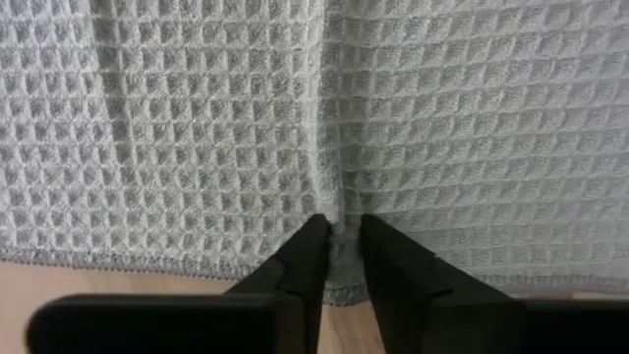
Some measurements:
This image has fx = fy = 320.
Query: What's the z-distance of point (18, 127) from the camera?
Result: About 4.3 in.
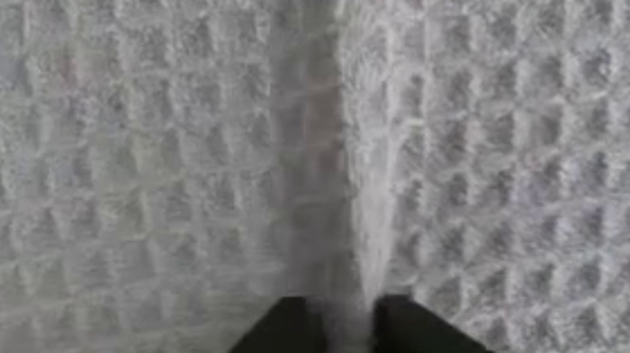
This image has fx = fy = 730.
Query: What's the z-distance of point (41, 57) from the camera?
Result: About 4.3 in.
